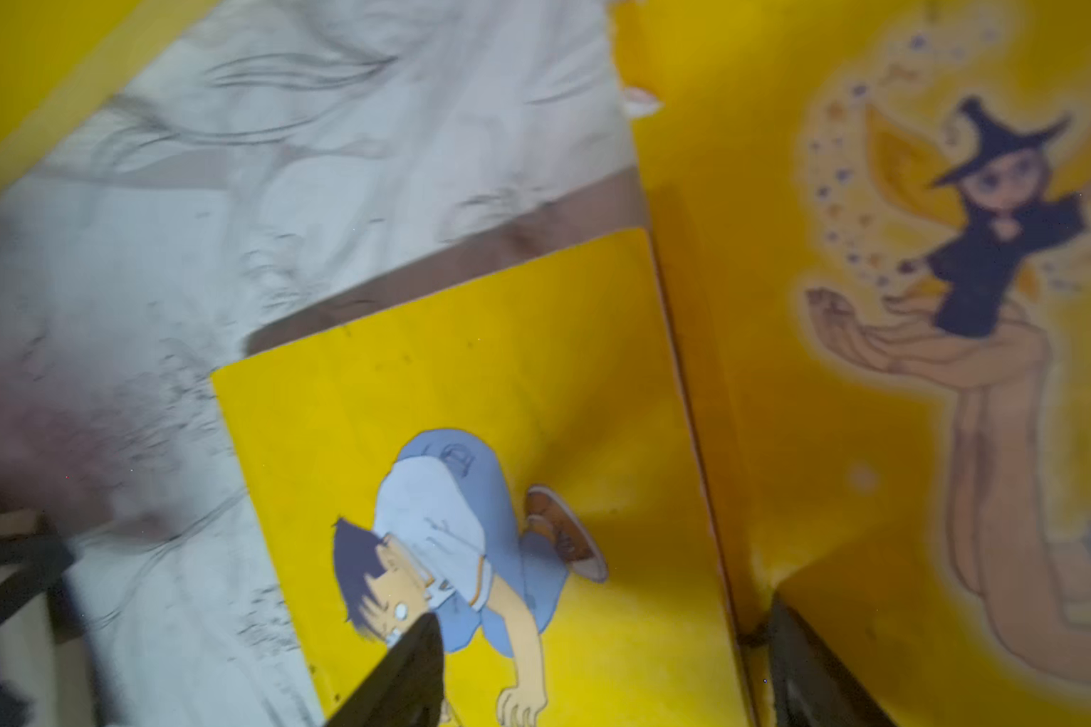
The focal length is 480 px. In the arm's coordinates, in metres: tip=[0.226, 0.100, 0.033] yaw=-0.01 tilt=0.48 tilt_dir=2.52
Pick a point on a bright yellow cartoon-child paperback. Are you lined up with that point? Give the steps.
Bright yellow cartoon-child paperback: pixel (465, 438)
Where the gripper would land: (614, 608)
Gap right in the picture ~ -0.037 m
Gap up in the picture ~ 0.031 m
Picture right, in the arm's axes = (cos(yaw), sin(yaw)) = (cos(-0.01), sin(-0.01)) = (1.000, -0.010)
Picture up, in the arm's axes = (-sin(yaw), cos(yaw)) = (0.010, 1.000)
Move = gap right * picture right + gap up * picture up = -0.037 * (1.000, -0.010) + 0.031 * (0.010, 1.000) = (-0.037, 0.031) m
Goal = tip + move = (0.226, 0.100) + (-0.037, 0.031) = (0.189, 0.131) m
Distance to move = sqrt((-0.037)**2 + 0.031**2) = 0.048 m
Lined up (within 0.02 m)? 0.048 >= 0.02, so no
